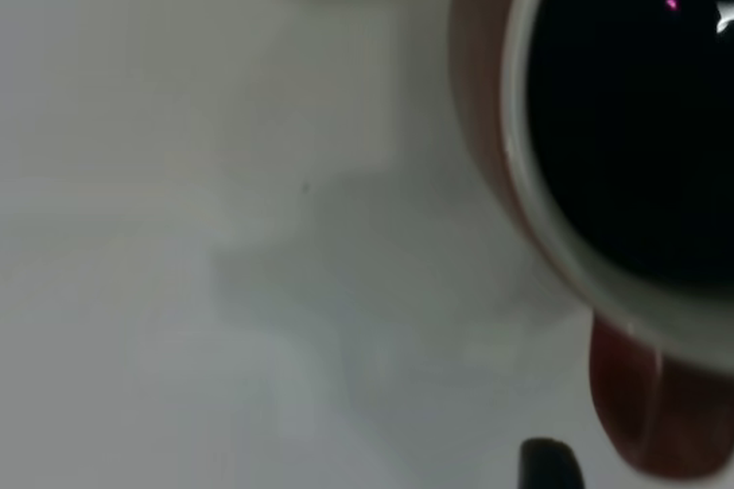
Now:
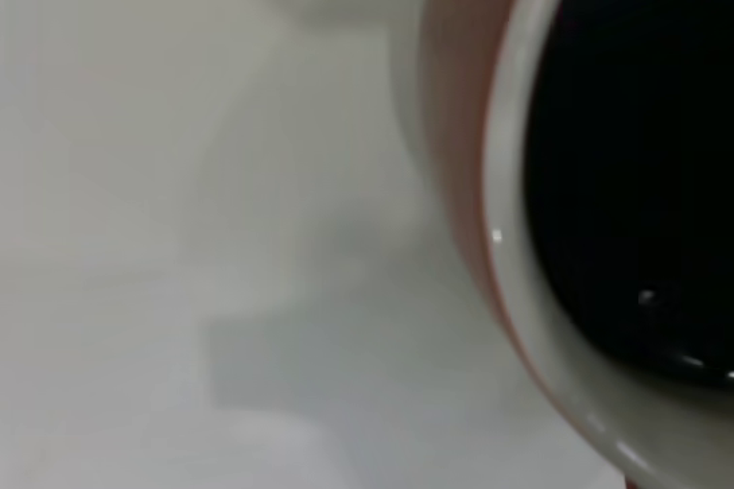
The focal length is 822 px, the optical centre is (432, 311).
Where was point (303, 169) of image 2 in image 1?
out of view
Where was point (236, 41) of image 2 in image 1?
out of view
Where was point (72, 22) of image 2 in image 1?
out of view
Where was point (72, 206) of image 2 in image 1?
out of view
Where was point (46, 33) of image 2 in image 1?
out of view
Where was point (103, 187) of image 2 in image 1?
out of view
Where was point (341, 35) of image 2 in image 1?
out of view
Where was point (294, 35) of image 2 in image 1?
out of view
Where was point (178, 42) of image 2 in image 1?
out of view
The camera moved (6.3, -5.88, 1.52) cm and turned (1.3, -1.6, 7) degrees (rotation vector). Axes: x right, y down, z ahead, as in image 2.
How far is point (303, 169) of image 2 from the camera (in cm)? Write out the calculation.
In image 1: out of view, so can't triangulate
Depth ~ 16.7 cm
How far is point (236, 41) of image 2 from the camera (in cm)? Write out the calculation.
In image 1: out of view, so can't triangulate
Depth ~ 15.8 cm
